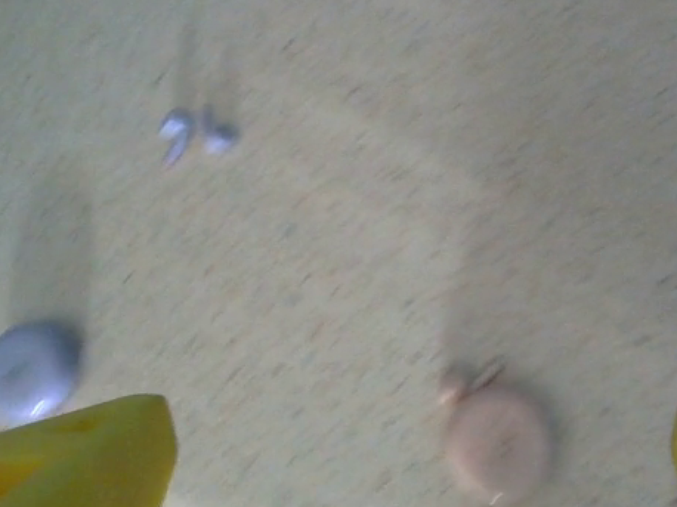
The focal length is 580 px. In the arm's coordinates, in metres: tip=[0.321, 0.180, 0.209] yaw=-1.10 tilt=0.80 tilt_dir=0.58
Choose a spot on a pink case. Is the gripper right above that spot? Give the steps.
Pink case: at (497, 441)
Spot straight below the gripper: (466, 412)
Offset right in the picture: about 0.013 m
Offset up in the picture: about -0.012 m
Picture right, in the arm's axes = (cos(yaw), sin(yaw)) = (cos(-1.10), sin(-1.10)) = (0.454, -0.891)
Picture up, in the arm's axes = (-sin(yaw), cos(yaw)) = (0.891, 0.454)
Move = offset right * picture right + offset up * picture up = 0.013 * (0.454, -0.891) + (-0.012) * (0.891, 0.454) = (-0.005, -0.017) m
New position = tip + move = (0.321, 0.180) + (-0.005, -0.017) = (0.316, 0.163) m
Length of the move = sqrt((-0.005)^2 + (-0.017)^2) = 0.018 m
Lined up (within 0.02 m)? 0.018 < 0.02, so yes
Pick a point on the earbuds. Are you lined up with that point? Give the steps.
Earbuds: at (175, 124)
Spot straight below the gripper: (466, 412)
Offset right in the picture: about -0.165 m
Offset up in the picture: about 0.159 m
Picture right, in the arm's axes = (cos(yaw), sin(yaw)) = (cos(-1.10), sin(-1.10)) = (0.454, -0.891)
Picture up, in the arm's axes = (-sin(yaw), cos(yaw)) = (0.891, 0.454)
Move = offset right * picture right + offset up * picture up = -0.165 * (0.454, -0.891) + 0.159 * (0.891, 0.454) = (0.067, 0.219) m
New position = tip + move = (0.321, 0.180) + (0.067, 0.219) = (0.388, 0.399) m
Length of the move = sqrt(0.067^2 + 0.219^2) = 0.229 m
Lined up (within 0.02 m)? 0.229 >= 0.02, so no
